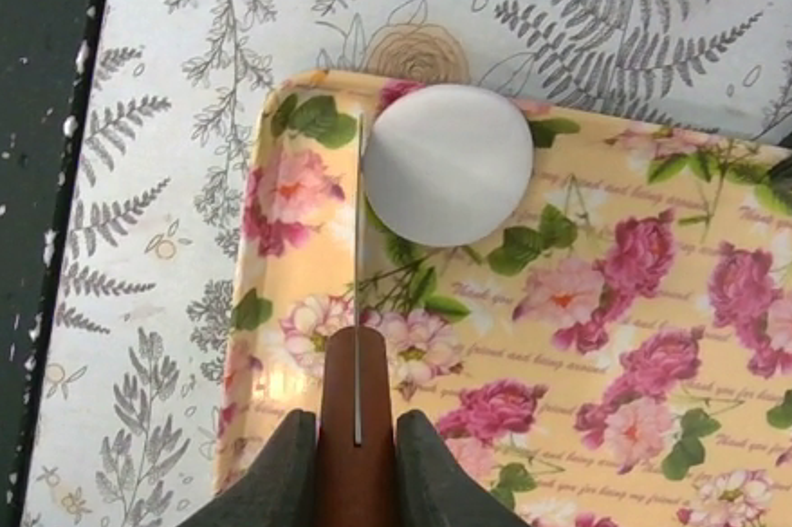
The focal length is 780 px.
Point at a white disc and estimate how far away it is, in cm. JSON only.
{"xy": [446, 166], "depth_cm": 29.0}
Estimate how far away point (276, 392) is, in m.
0.33
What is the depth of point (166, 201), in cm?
30.1
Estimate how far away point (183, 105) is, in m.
0.29
